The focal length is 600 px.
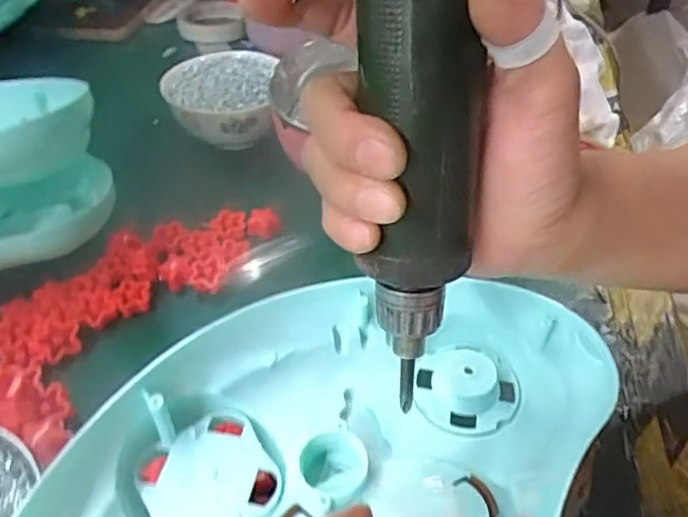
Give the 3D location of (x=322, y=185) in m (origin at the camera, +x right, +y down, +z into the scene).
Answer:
(-0.007, -0.024, 0.196)

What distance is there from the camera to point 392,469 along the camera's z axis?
0.271 m

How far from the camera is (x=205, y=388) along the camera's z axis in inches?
11.37

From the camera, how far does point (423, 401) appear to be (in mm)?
299

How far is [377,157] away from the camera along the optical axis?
178 millimetres

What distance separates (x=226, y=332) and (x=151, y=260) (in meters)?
0.140

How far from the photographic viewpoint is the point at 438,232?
0.634 feet

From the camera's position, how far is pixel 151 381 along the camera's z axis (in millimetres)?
274

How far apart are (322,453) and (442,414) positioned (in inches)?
2.43

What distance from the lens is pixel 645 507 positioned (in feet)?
1.005

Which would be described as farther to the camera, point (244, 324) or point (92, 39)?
point (92, 39)

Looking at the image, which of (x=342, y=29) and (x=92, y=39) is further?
(x=92, y=39)

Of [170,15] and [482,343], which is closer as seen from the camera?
[482,343]

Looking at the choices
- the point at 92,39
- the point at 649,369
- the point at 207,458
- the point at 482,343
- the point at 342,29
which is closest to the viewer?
the point at 342,29

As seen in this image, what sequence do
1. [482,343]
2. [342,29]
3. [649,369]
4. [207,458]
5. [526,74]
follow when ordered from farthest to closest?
[649,369] > [482,343] > [207,458] > [342,29] > [526,74]

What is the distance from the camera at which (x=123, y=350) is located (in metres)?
0.382

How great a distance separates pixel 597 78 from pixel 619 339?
355mm

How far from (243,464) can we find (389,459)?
0.067 meters

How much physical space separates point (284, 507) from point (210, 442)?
0.049 meters

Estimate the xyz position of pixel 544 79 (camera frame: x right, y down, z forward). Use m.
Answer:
(0.061, -0.054, 0.181)

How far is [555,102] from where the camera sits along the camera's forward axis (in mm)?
184

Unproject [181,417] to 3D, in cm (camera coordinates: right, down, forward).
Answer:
(-7.7, 7.5, 28.4)

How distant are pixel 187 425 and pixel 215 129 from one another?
26.9 cm
